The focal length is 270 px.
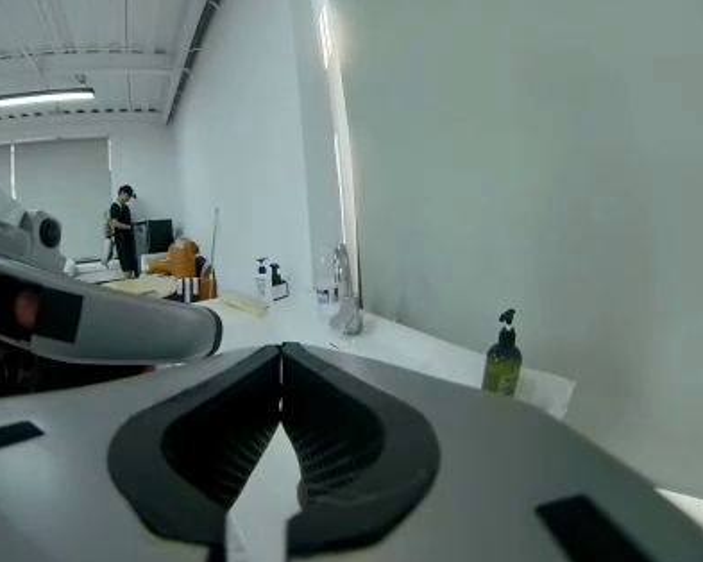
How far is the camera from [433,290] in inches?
33.91

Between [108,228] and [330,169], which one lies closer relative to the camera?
[330,169]

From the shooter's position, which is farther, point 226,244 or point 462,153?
point 226,244

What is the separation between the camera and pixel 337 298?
791 mm

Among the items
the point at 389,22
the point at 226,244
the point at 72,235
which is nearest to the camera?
the point at 389,22

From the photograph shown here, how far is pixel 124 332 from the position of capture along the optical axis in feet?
0.248

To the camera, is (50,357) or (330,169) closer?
(50,357)

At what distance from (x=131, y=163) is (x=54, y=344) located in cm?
480.8

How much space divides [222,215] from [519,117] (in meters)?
1.744

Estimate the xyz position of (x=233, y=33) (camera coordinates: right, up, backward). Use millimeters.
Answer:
(-631, 1450, -1067)

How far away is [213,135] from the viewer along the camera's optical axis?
1595mm

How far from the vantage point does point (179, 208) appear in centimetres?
327.7

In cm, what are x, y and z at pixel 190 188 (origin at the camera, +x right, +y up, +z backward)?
(-171.1, 94.9, -243.9)

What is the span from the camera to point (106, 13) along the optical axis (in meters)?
0.897

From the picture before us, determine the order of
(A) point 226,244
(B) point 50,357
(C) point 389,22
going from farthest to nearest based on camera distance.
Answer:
(A) point 226,244 > (C) point 389,22 > (B) point 50,357

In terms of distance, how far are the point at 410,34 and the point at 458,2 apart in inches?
7.02

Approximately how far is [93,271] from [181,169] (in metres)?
2.071

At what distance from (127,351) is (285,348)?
2.31 inches

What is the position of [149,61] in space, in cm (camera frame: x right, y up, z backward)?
(-204.0, 225.0, -170.3)

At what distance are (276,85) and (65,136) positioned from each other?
14.484 feet

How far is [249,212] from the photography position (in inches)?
51.72

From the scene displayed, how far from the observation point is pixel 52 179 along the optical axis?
2.334m

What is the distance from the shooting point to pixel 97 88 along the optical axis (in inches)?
74.86
